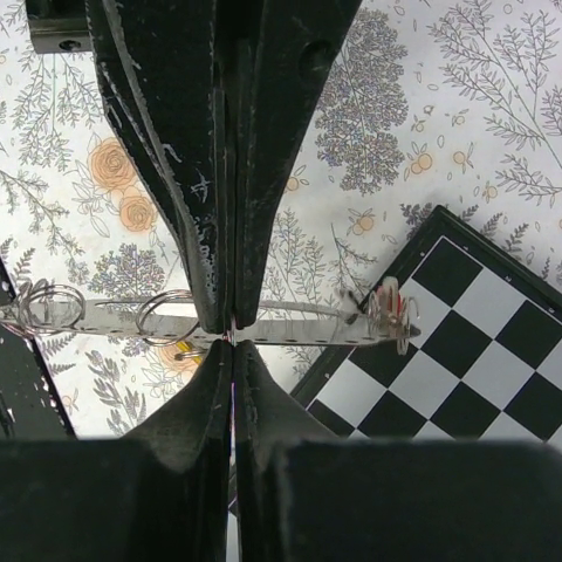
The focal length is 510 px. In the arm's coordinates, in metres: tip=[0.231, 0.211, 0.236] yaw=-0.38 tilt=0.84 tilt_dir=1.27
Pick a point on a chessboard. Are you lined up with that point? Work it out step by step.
Chessboard: at (512, 371)
Where the gripper would land if it went straight down: (267, 300)
Offset right in the picture ≈ 0.169 m
Offset up in the picture ≈ -0.048 m
Picture right, in the arm's axes = (cos(yaw), sin(yaw)) = (cos(-0.38), sin(-0.38)) = (0.929, -0.371)
Picture up, in the arm's axes = (-sin(yaw), cos(yaw)) = (0.371, 0.929)
Move = offset right · picture right + offset up · picture up = 0.169 · (0.929, -0.371) + (-0.048) · (0.371, 0.929) = (0.139, -0.107) m
New position = tip + move = (0.231, 0.211) + (0.139, -0.107) = (0.370, 0.104) m
Length of the move = √(0.139² + (-0.107)²) = 0.175 m
Lined up (within 0.02 m)? 0.175 ≥ 0.02, so no
